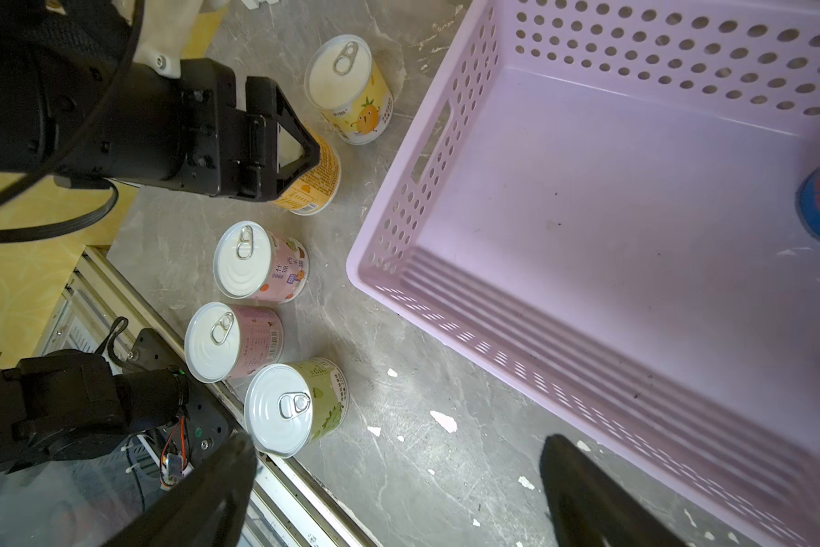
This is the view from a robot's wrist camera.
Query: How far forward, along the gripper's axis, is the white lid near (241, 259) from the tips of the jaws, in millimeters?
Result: 222
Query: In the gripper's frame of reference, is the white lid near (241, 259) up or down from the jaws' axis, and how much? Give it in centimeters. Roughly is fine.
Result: down by 4
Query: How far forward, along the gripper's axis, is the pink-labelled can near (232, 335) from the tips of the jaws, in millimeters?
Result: 182
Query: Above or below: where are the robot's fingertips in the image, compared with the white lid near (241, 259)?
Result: below
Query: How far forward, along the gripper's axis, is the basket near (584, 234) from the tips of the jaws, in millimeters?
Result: 190
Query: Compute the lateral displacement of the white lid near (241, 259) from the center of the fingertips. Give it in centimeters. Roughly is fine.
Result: left by 15
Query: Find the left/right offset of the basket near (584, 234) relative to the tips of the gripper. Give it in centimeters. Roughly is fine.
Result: right by 16
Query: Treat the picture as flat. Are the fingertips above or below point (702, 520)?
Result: above
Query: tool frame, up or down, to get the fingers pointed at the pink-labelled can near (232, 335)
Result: down
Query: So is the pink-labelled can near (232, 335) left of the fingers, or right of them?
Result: left
